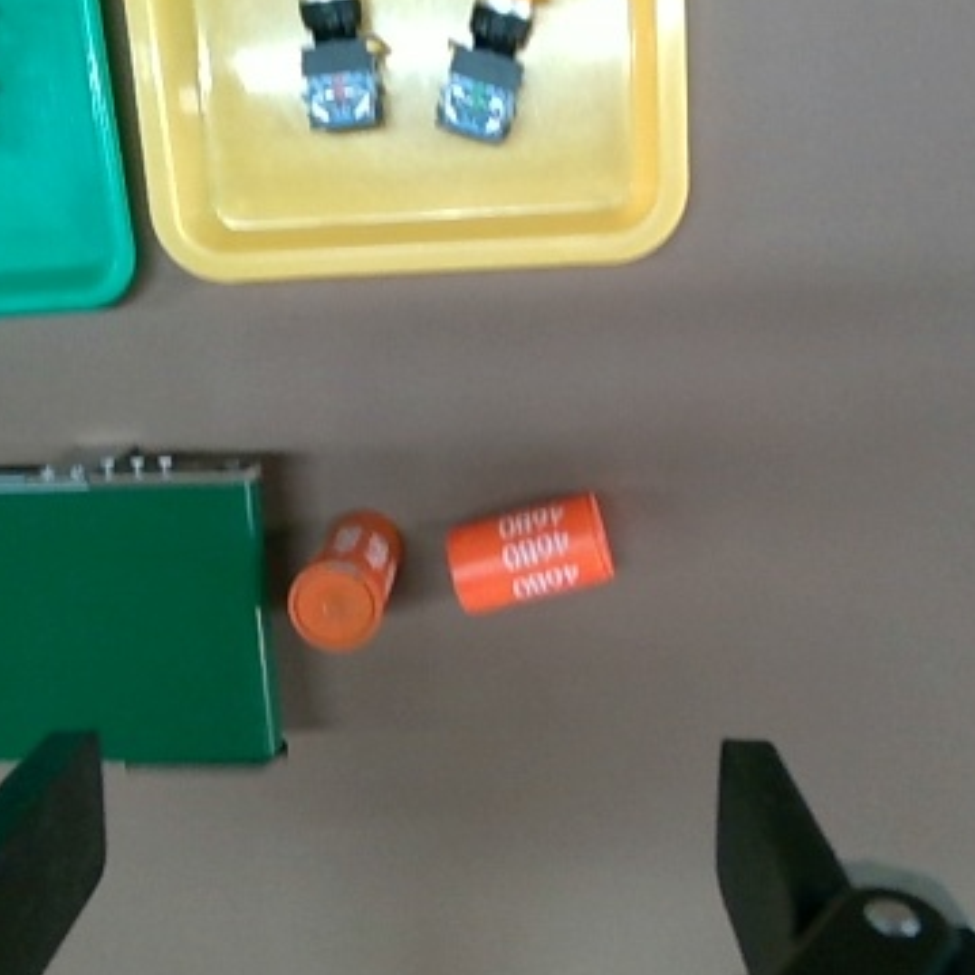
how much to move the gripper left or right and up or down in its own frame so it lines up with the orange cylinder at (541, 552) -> Right by 40 mm, then down by 70 mm.
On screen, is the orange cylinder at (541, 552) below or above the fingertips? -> Above.
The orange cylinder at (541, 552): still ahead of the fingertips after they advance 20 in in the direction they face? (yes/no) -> No.
